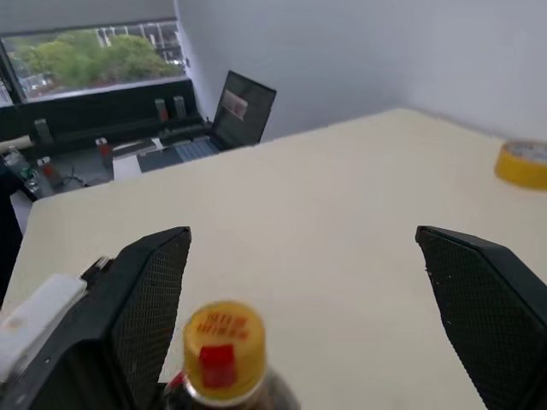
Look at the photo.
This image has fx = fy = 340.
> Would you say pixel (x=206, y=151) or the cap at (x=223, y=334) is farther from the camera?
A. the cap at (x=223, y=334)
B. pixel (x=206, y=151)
B
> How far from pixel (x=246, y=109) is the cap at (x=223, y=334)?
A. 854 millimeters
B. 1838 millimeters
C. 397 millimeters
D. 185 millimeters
A
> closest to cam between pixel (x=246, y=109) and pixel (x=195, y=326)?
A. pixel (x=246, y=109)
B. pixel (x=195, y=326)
B
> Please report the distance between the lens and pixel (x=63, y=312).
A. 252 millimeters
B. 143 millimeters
B
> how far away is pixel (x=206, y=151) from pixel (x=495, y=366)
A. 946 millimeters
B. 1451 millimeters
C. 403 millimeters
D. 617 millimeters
A
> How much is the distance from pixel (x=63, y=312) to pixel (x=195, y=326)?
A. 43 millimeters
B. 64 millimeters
B
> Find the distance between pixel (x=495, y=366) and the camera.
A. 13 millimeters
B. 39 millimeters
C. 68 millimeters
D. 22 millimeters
C
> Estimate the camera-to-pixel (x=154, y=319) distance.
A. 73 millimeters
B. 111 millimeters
A
